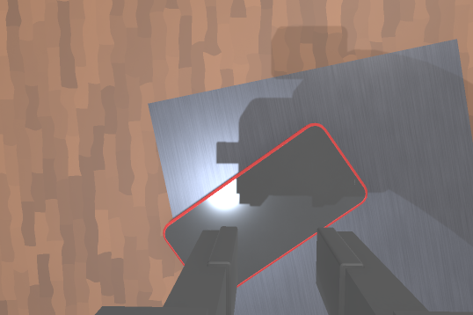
is the spot at pixel (14, 136) on the gripper's right side
(yes/no)
No.
Please say if the spot at pixel (165, 157) is on the left or right of the tool. Tell me briefly.
Left, no doubt.
What's the horizontal offset of the spot at pixel (0, 312) from the tool tip in this view? No need to be exact. Tell me briefly.
It's 21cm left.
How long is a straight line from the fingertips to the phone at (274, 201)? No need to be exact. Tell me briefly.
9cm from the fingertips.
